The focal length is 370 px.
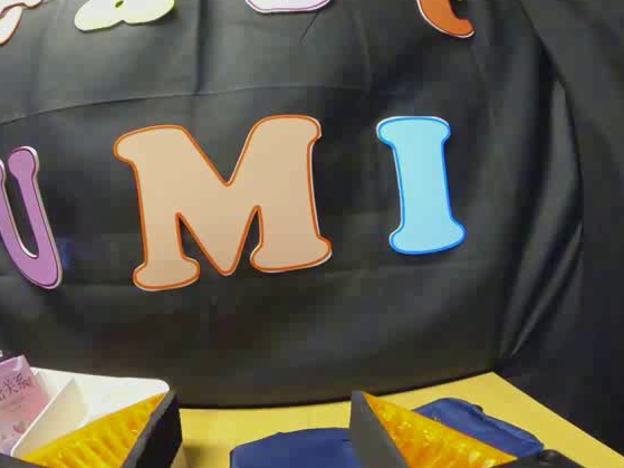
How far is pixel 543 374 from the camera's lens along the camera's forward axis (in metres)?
0.773

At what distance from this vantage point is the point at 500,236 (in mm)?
714

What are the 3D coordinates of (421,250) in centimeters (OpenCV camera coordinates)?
(21.8, 3.6, 68.4)

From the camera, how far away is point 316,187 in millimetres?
633

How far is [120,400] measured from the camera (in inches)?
15.69

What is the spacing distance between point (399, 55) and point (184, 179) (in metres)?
0.528

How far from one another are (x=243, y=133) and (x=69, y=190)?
13.52 inches

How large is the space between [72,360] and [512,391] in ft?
3.131

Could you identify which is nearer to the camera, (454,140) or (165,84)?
(165,84)

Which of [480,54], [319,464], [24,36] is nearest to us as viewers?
[319,464]

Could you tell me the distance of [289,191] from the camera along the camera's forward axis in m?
0.615

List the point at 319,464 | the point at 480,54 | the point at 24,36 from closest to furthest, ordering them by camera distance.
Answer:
the point at 319,464 < the point at 24,36 < the point at 480,54

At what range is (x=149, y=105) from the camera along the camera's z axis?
558 mm

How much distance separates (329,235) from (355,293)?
135 mm

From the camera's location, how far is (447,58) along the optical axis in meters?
0.692

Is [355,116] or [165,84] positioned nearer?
[165,84]

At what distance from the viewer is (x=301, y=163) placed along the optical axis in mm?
614

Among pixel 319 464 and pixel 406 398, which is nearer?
pixel 319 464

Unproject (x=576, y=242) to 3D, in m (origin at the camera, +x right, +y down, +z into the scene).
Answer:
(0.689, 0.020, 0.740)

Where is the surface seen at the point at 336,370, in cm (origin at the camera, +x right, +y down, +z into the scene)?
(5.5, 31.1, 67.4)

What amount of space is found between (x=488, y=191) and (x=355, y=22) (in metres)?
0.496

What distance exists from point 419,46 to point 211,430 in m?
0.989

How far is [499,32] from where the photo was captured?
722 millimetres
